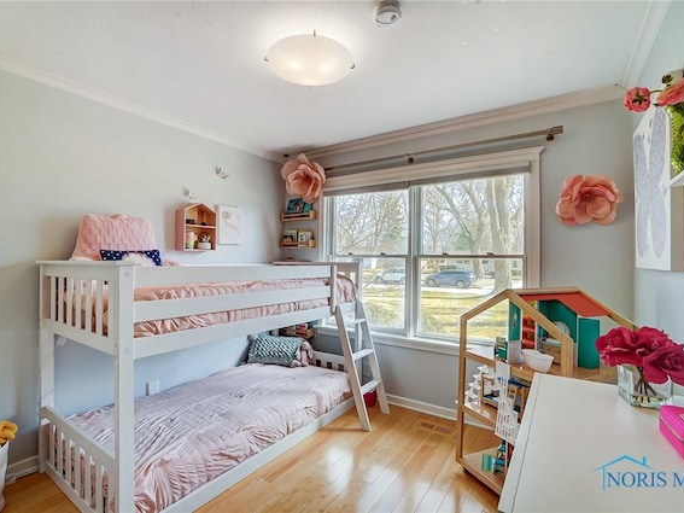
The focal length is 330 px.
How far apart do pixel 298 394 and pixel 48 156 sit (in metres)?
2.32

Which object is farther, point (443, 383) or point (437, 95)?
point (443, 383)

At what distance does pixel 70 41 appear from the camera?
1741mm

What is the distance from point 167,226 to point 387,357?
2.22 m

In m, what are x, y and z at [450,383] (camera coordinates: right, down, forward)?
(0.89, 1.04, 2.73)

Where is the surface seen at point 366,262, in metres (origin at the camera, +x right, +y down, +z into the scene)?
(0.24, 0.06, 3.29)

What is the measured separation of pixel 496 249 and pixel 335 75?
1.79 metres

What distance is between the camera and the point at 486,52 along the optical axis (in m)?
1.80

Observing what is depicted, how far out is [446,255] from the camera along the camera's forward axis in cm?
283

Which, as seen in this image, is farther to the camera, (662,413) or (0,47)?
(0,47)

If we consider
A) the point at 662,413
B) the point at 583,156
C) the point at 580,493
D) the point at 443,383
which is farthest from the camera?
the point at 443,383

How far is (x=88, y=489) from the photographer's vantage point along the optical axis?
164cm

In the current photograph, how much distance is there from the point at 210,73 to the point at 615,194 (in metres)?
2.61

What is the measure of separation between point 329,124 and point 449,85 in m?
1.05

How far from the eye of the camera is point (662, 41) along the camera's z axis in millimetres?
1477

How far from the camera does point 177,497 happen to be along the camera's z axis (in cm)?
167

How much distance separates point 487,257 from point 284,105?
1953 millimetres

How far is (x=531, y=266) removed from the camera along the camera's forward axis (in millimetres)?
2453

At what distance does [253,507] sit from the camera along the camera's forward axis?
1.74 meters

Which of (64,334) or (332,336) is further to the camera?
(332,336)

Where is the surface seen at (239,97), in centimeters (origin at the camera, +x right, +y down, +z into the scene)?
(-72, -111, 233)

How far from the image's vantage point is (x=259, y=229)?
351 centimetres

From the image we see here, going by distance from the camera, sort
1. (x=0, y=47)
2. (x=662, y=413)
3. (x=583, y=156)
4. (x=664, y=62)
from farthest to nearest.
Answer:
(x=583, y=156), (x=0, y=47), (x=664, y=62), (x=662, y=413)
